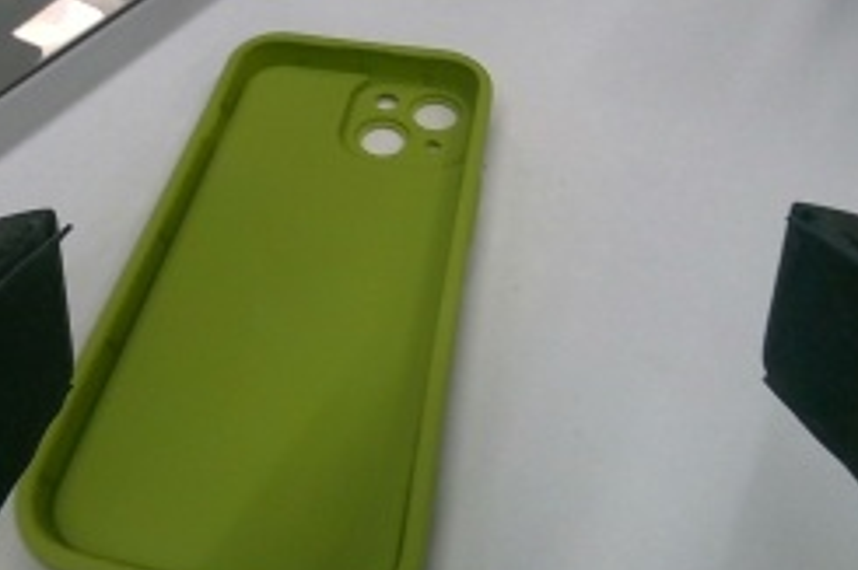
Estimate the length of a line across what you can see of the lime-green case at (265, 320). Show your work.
Actual size ~ 7.6 cm
Edges: (111, 298), (450, 348)
Apparent size = sqrt((450 - 111)**2 + (348 - 298)**2) = 343 px
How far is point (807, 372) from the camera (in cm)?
8.9
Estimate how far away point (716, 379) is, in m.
0.164
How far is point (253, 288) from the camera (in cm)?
18.1
